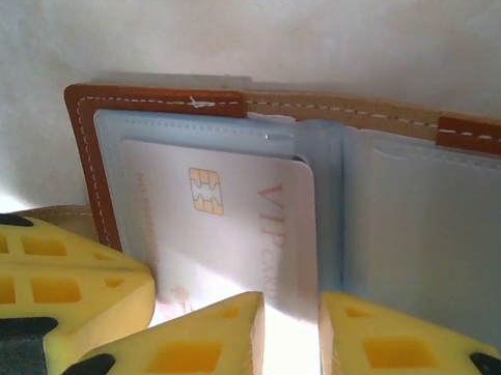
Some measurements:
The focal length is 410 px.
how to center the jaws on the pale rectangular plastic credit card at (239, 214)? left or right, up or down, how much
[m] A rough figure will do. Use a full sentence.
Centering the claw on the pale rectangular plastic credit card at (239, 214) means moving it 0.01m left and 0.02m up.
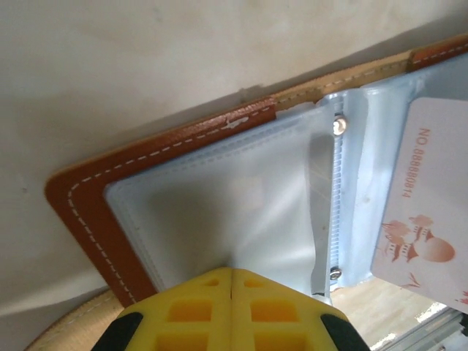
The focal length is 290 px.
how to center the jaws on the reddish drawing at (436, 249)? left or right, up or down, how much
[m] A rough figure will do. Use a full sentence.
Centering the claw on the reddish drawing at (436, 249) means moving it 0.07m right and 0.00m up.
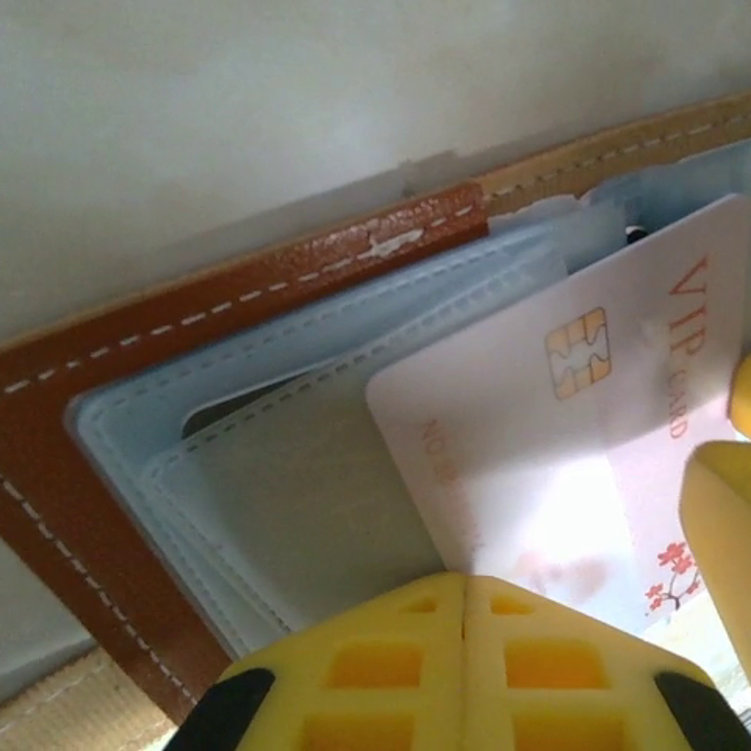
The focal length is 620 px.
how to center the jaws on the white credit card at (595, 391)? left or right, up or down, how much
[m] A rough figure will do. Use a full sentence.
Centering the claw on the white credit card at (595, 391) means moving it 0.02m right and 0.03m up.
